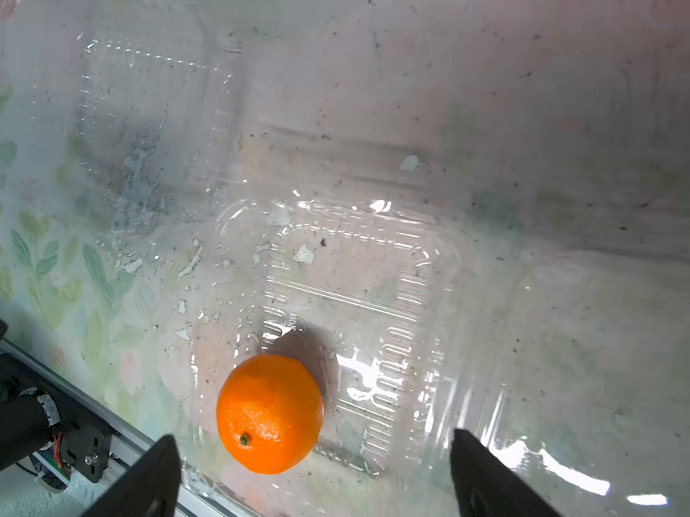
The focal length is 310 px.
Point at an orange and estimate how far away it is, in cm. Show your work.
Position in the image: (271, 407)
Opposite edges: (230, 373), (309, 452)
Span in pixels = sqrt((309 - 230)^2 + (452 - 373)^2) = 112 px
Physical span: about 7.2 cm
Distance = focal length * physical span / span in pixels = 310 * 7.2 / 112 = 19.9 cm
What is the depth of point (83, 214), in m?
0.322
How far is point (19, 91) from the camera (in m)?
0.340
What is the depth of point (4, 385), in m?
0.361
